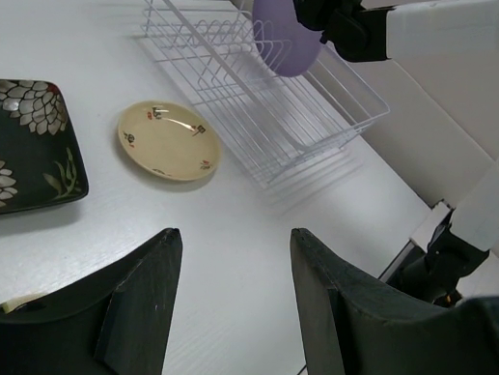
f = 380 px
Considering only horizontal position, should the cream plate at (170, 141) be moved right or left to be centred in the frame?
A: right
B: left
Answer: A: right
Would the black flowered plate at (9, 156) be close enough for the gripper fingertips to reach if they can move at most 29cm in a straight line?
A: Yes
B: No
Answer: B: No
